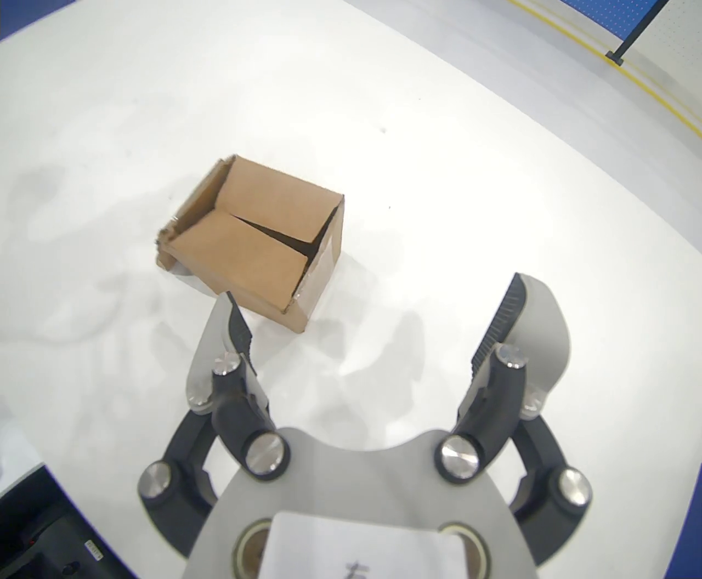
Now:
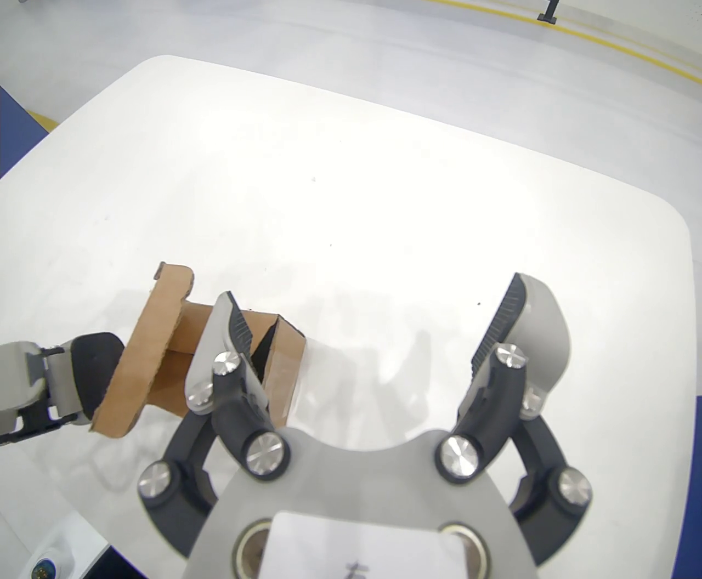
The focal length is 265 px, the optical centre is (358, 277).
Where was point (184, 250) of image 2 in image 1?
hidden
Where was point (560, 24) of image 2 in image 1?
[625, 68]
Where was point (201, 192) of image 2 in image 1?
[253, 103]
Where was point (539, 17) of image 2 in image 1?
[608, 54]
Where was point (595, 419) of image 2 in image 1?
[619, 459]
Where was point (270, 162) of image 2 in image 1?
[339, 95]
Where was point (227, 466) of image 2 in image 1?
hidden
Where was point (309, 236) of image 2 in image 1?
[369, 189]
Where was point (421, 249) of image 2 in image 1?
[487, 240]
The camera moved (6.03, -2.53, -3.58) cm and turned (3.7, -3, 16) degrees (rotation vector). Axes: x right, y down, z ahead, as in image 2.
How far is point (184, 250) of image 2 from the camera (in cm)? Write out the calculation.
Same point in image 1: hidden, so can't triangulate
Estimated depth ~ 30.3 cm
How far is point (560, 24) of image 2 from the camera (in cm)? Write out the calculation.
Same point in image 1: (625, 68)
Lens distortion: too large to triangulate
Estimated depth ~ 189.5 cm
